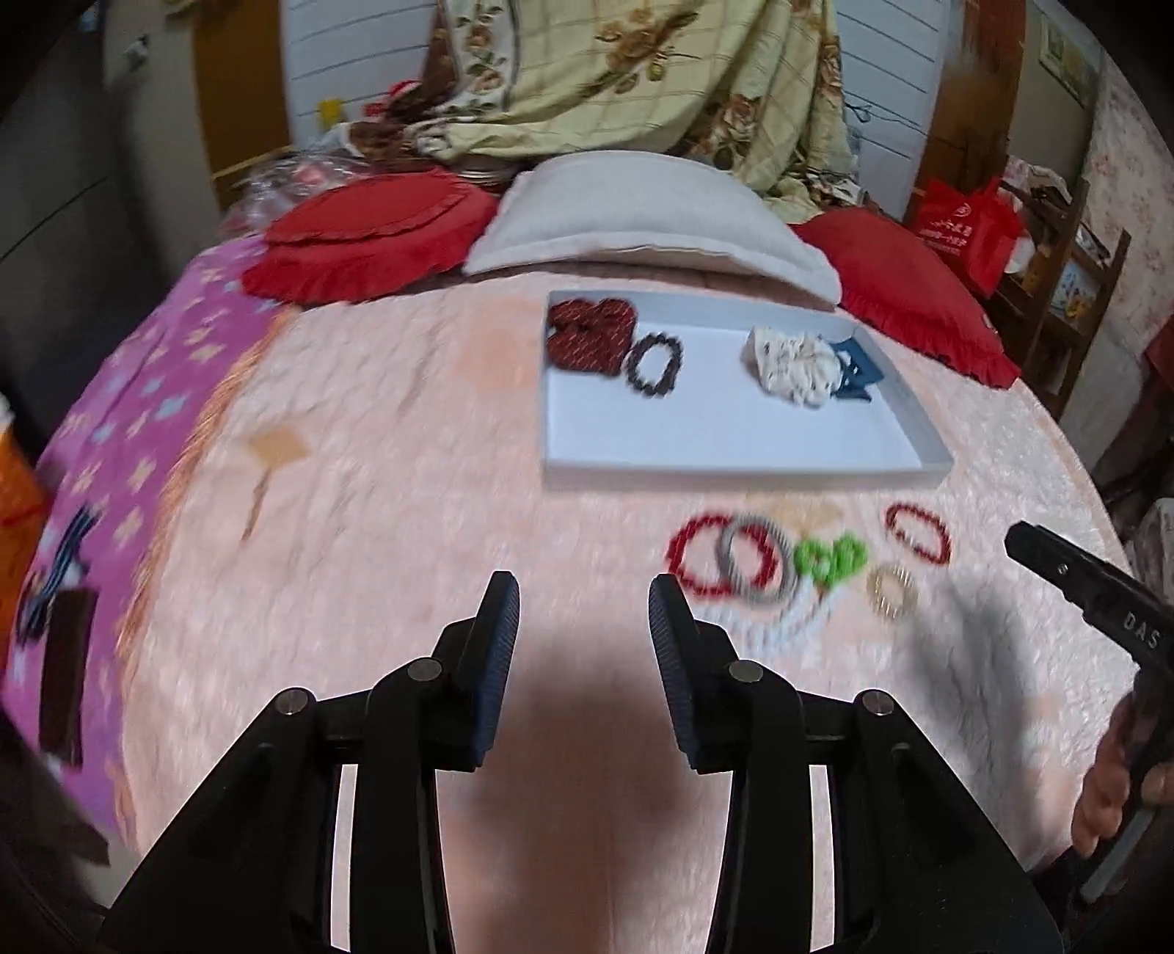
Query: Work out how far the grey pillow at 646,213 is from the camera's viewpoint. Roughly is fine.
Result: about 42 centimeters
Query: Work out how far the dark red scrunchie at 591,335 is from the camera's viewpoint. Roughly is fine.
Result: about 35 centimeters
Query: Work out how far the cream scrunchie at 793,362 is from the camera's viewpoint. Roughly is fine.
Result: about 34 centimeters
Query: Work out how far the white tray at 734,448 is from the camera's viewpoint. Roughly is fine.
Result: about 31 centimeters
